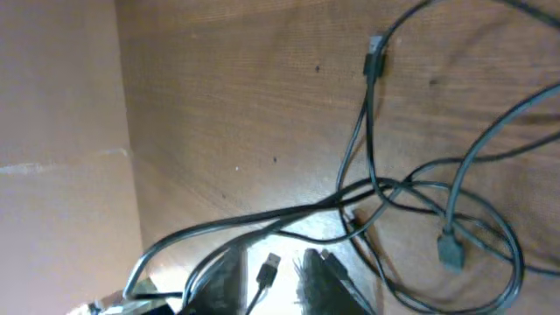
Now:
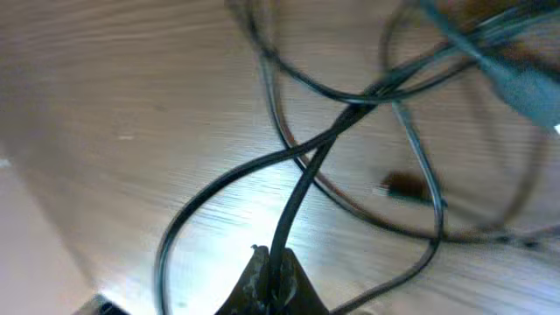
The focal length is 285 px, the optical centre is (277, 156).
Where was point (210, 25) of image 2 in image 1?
[329, 123]
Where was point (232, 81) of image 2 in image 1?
[332, 159]
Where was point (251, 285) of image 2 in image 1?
on the gripper
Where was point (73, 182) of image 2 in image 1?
[176, 183]
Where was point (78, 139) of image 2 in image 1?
[197, 156]
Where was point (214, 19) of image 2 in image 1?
[333, 121]
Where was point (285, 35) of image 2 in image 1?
[377, 145]
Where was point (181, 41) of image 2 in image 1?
[306, 124]
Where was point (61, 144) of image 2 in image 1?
[181, 155]
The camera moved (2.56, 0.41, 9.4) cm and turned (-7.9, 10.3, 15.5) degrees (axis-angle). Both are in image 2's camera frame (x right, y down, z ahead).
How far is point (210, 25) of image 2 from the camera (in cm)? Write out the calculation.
Match in image 1: (329, 123)
Lens distortion: small
Corrected for the turn = (329, 123) rotated by (7.9, -10.3, -15.5) degrees = (262, 77)
Disparity in x = 262 - 210 = 52 px
Pixels from centre = 262 - 277 = -15 px
Depth = (focal length · move right - pixels from centre · move ahead) / disparity = (285 · 2.56 - (-15) · 9.4) / 52 = (729.6 - (-141)) / 52 = 870.6 / 52 = 16.7 cm
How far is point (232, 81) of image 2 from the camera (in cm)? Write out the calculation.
Match in image 1: (332, 159)
Lens distortion: small
Corrected for the turn = (332, 159) rotated by (7.9, -10.3, -15.5) degrees = (274, 112)
Disparity in x = 274 - 232 = 42 px
Pixels from centre = 274 - 277 = -3 px
Depth = (focal length · move right - pixels from centre · move ahead) / disparity = (285 · 2.56 - (-3) · 9.4) / 42 = (729.6 - (-28.2)) / 42 = 757.8 / 42 = 18.0 cm
